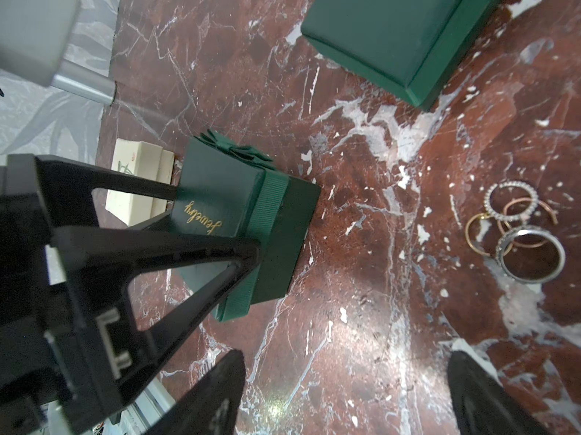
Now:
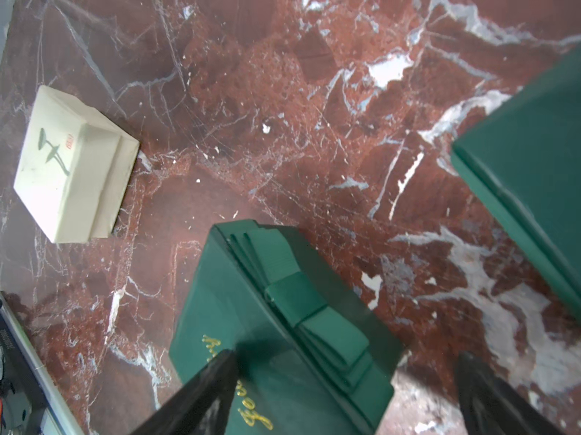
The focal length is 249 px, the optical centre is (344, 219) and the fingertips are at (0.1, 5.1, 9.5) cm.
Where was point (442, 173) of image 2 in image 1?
[330, 70]
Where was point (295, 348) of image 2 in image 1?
[227, 157]
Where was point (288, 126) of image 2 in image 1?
[251, 95]
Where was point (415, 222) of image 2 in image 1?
[322, 106]
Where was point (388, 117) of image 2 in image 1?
[299, 58]
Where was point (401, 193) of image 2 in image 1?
[312, 95]
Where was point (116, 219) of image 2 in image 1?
[166, 204]
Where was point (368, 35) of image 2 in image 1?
[282, 21]
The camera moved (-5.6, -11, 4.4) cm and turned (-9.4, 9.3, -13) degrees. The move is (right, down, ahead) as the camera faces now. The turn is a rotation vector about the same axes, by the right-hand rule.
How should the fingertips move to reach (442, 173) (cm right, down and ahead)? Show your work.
Match in image 1: (330, 70)
Lens distortion: small
With the camera's turn undone = (330, 70) rotated by (9.4, -9.3, 13) degrees = (329, 2)
Disparity in y = 2 - 173 = -171 px
Pixels from centre = 2 - 219 = -217 px
Depth = (focal length × move down - pixels from centre × move ahead) / disparity = (249 × (-11) - (-217) × 4.4) / (-171) = (-2739 - (-954.8)) / (-171) = -1784.2 / (-171) = 10.4 cm
Right of the camera = (x - centre x) × depth / focal length = (442 - 344) × 10.4 / 249 = 4.1 cm
Down from the camera = (y - centre y) × depth / focal length = (173 - 219) × 10.4 / 249 = -1.9 cm
From the fingertips = (right, down, depth) - fingertips = (4.1, -1.9, 10.4) - (0.1, 5.1, 9.5) = (4.0, -7.0, 0.9) cm
Is that point where the fingertips would close? no
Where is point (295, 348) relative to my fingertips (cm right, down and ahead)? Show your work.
Match in image 1: (227, 157)
Lens distortion: small
With the camera's turn undone = (227, 157) rotated by (9.4, -9.3, 13) degrees = (188, 68)
Disparity in y = 68 - 348 = -280 px
Pixels from centre = 68 - 219 = -151 px
Depth = (focal length × move down - pixels from centre × move ahead) / disparity = (249 × (-11) - (-151) × 4.4) / (-280) = (-2739 - (-664.4)) / (-280) = -2074.6 / (-280) = 7.4 cm
Right of the camera ≈ -1.5 cm
Down from the camera ≈ 3.6 cm
From the fingertips = (right, down, depth) - fingertips = (-1.5, 3.6, 7.4) - (0.1, 5.1, 9.5) = (-1.6, -1.5, -2.1) cm
Is that point where the fingertips would close? no
